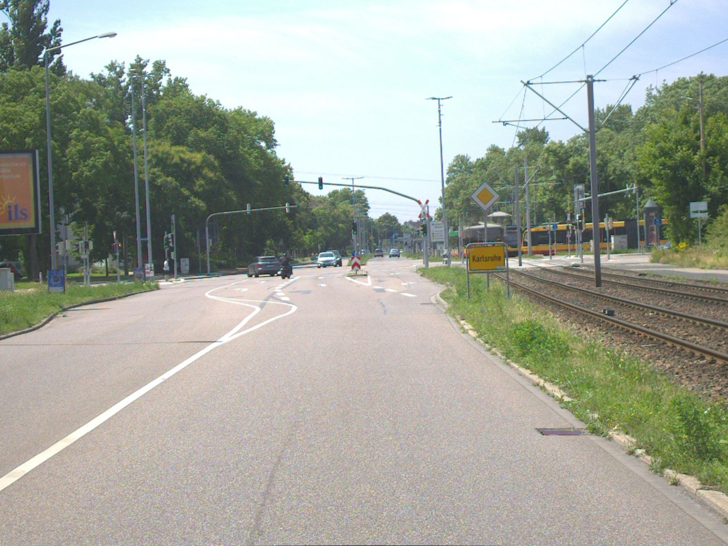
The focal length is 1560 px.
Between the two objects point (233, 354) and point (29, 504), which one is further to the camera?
point (233, 354)

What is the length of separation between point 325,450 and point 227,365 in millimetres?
8777

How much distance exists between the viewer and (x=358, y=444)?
1272 centimetres

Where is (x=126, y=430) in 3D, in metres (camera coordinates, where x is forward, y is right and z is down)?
(13.64, -2.08, 1.36)

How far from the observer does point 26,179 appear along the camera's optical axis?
52419 mm

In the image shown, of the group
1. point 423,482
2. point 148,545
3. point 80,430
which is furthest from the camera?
point 80,430

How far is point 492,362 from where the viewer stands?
21506 millimetres

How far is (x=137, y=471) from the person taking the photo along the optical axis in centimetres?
1112

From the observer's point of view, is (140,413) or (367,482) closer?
(367,482)

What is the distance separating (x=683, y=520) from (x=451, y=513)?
54.1 inches

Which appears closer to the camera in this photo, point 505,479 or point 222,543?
point 222,543

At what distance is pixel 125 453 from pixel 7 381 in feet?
23.9

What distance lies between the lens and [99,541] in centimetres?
842

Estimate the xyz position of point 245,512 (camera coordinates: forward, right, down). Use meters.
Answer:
(9.40, -0.71, 1.43)

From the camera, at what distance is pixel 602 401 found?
15046mm

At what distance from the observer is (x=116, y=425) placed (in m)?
14.0

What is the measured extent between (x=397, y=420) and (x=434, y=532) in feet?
18.7

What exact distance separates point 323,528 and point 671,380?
886 centimetres

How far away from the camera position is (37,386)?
59.8 ft

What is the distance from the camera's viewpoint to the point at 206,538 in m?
8.51

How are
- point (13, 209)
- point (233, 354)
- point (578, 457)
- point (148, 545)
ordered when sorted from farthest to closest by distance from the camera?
point (13, 209)
point (233, 354)
point (578, 457)
point (148, 545)

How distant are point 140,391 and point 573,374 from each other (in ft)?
16.0

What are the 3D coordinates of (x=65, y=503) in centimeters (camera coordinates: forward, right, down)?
(972, -186, 143)
